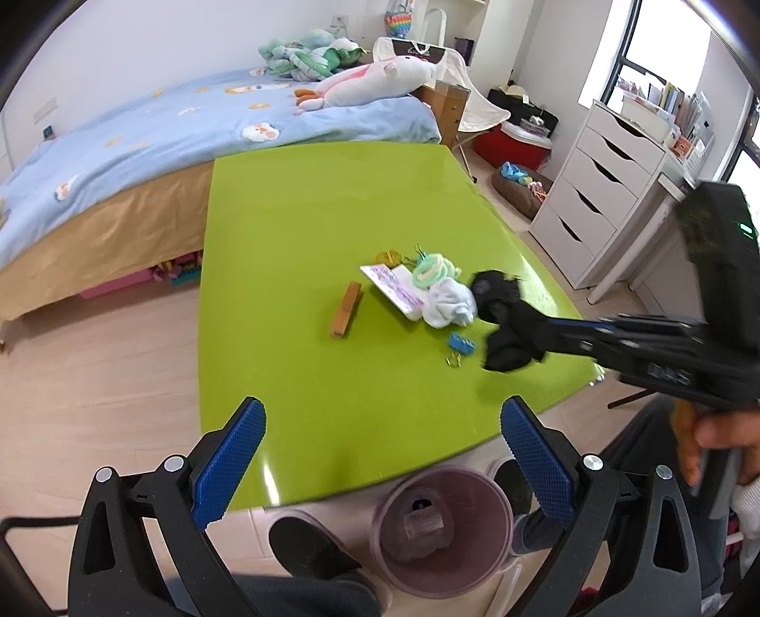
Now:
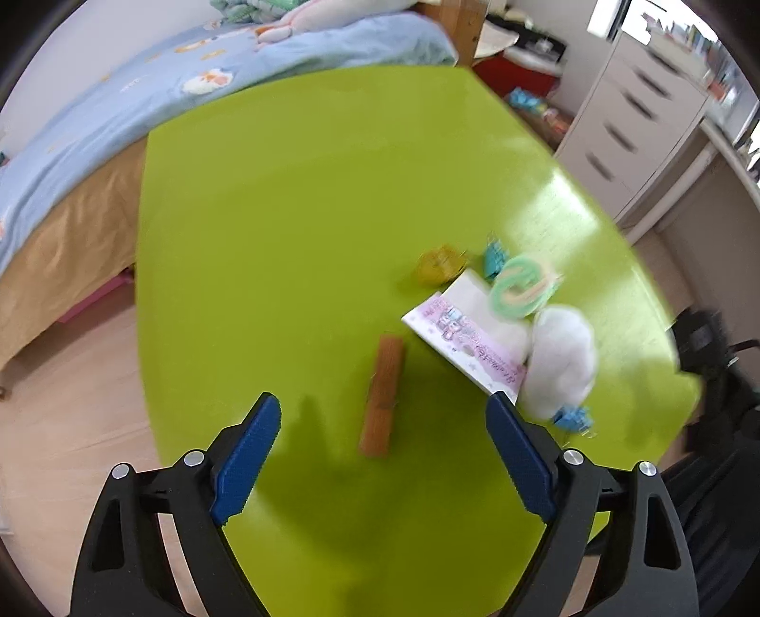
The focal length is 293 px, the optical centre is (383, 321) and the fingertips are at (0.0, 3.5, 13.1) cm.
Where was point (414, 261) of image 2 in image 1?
[374, 256]
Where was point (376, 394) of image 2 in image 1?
[343, 304]
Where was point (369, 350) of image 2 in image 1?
[342, 289]
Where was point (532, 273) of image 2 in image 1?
[434, 262]
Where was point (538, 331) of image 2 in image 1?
[434, 289]
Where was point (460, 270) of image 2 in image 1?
[398, 262]
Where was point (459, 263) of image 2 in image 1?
[399, 259]
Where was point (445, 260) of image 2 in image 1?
[391, 255]
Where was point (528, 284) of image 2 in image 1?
[431, 267]
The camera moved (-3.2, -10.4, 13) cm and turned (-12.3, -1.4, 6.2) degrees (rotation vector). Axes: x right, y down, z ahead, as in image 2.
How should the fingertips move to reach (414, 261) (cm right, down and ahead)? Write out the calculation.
In image 1: (374, 256)
Lens distortion: small
With the camera's turn undone = (374, 256) rotated by (12.3, 1.4, -6.2) degrees = (370, 187)
Parallax in y = 187 - 261 = -74 px
Pixels from centre = 187 - 321 = -134 px
Depth = (focal length * move down - pixels from centre * move ahead) / parallax = (293 * (-10.4) - (-134) * 13) / (-74) = (-3047.2 - (-1742)) / (-74) = -1305.2 / (-74) = 17.6 cm
Right of the camera = (x - centre x) * depth / focal length = (414 - 383) * 17.6 / 293 = 1.9 cm
Down from the camera = (y - centre y) * depth / focal length = (261 - 321) * 17.6 / 293 = -3.6 cm
From the fingertips = (right, down, depth) - fingertips = (1.9, -3.6, 17.6) - (0.0, 3.5, 13.1) = (1.9, -7.1, 4.5) cm
Is that point where the fingertips would close? no
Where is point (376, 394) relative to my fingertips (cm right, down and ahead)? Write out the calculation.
In image 1: (343, 304)
Lens distortion: small
With the camera's turn undone = (343, 304) rotated by (12.3, 1.4, -6.2) degrees = (344, 244)
Parallax in y = 244 - 394 = -150 px
Pixels from centre = 244 - 321 = -77 px
Depth = (focal length * move down - pixels from centre * move ahead) / parallax = (293 * (-10.4) - (-77) * 13) / (-150) = (-3047.2 - (-1001)) / (-150) = -2046.2 / (-150) = 13.6 cm
Right of the camera = (x - centre x) * depth / focal length = (376 - 383) * 13.6 / 293 = -0.3 cm
Down from the camera = (y - centre y) * depth / focal length = (394 - 321) * 13.6 / 293 = 3.4 cm
From the fingertips = (right, down, depth) - fingertips = (-0.3, 3.4, 13.6) - (0.0, 3.5, 13.1) = (-0.3, -0.1, 0.5) cm
Is that point where the fingertips would close? maybe
